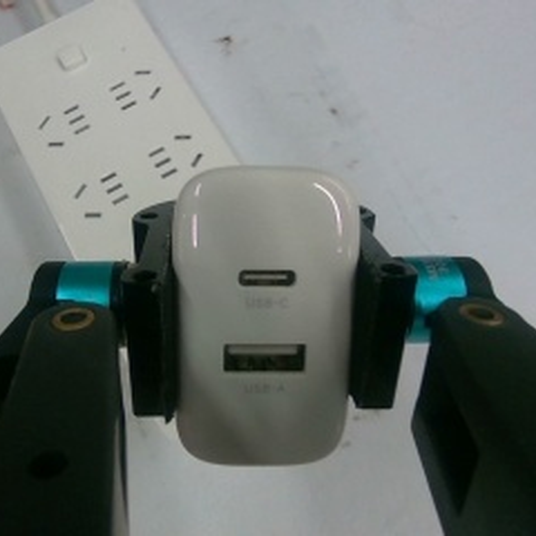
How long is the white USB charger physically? ~59 mm
